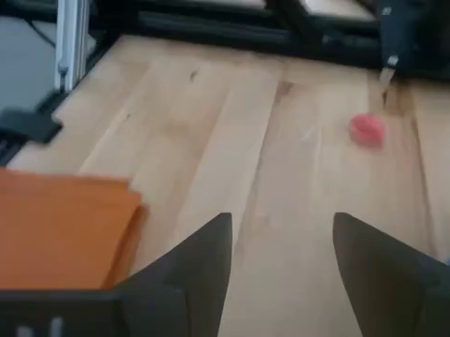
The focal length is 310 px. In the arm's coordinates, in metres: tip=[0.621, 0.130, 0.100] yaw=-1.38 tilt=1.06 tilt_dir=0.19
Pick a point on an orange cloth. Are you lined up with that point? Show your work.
Orange cloth: pixel (51, 226)
Spot straight below the gripper: (274, 306)
Error right in the image ≈ -0.144 m
Error up in the image ≈ 0.041 m
Image right, in the arm's axes = (cos(yaw), sin(yaw)) = (cos(-1.38), sin(-1.38)) = (0.190, -0.982)
Image up, in the arm's axes = (-sin(yaw), cos(yaw)) = (0.982, 0.190)
Move = error right × image right + error up × image up = -0.144 × (0.190, -0.982) + 0.041 × (0.982, 0.190) = (0.013, 0.149) m
New position = tip + move = (0.621, 0.130) + (0.013, 0.149) = (0.634, 0.279) m
Length of the move = √(0.013² + 0.149²) = 0.150 m
Lined up (within 0.02 m)? 0.150 ≥ 0.02, so no
